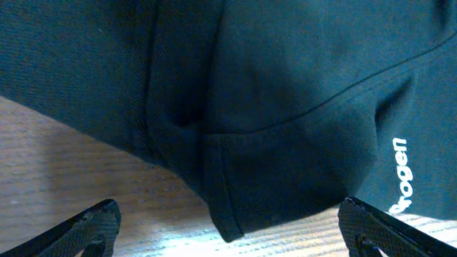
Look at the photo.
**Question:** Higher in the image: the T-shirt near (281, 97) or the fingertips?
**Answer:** The T-shirt near (281, 97)

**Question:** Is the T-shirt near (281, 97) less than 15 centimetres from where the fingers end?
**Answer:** Yes

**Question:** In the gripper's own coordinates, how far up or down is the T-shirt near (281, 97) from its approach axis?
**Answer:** Up: 3.6 centimetres

